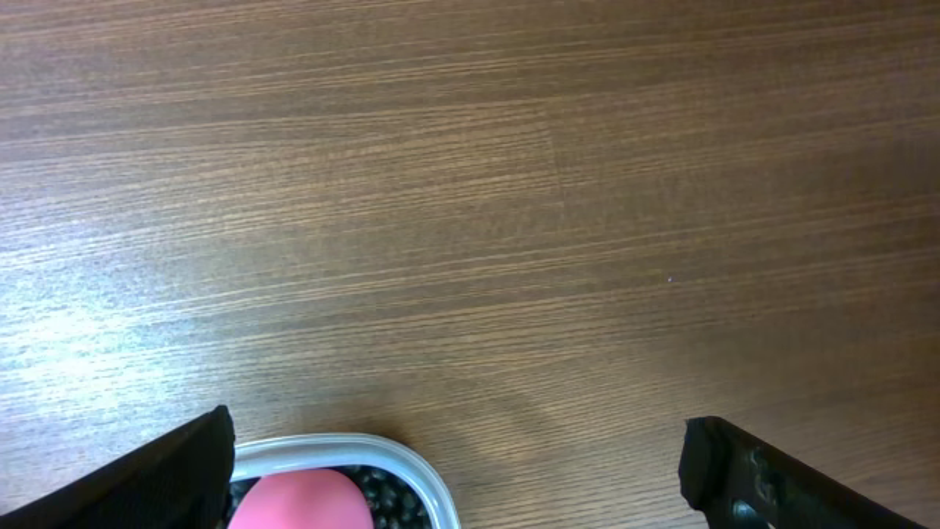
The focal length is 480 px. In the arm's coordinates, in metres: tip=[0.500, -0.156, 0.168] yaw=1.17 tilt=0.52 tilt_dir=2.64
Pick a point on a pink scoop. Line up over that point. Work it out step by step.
Pink scoop: at (304, 498)
Spot straight below the gripper: (447, 351)
Offset right in the image ≈ -0.062 m
Offset up in the image ≈ -0.057 m
Image right, in the arm's axes = (cos(yaw), sin(yaw)) = (cos(1.17), sin(1.17)) = (0.390, 0.921)
Image up, in the arm's axes = (-sin(yaw), cos(yaw)) = (-0.921, 0.390)
Move = offset right × image right + offset up × image up = -0.062 × (0.390, 0.921) + (-0.057) × (-0.921, 0.390) = (0.028, -0.079) m
New position = tip + move = (0.500, -0.156) + (0.028, -0.079) = (0.528, -0.235) m
Length of the move = √(0.028² + (-0.079)²) = 0.084 m
Lined up already (within 0.02 m)? 0.084 ≥ 0.02, so no
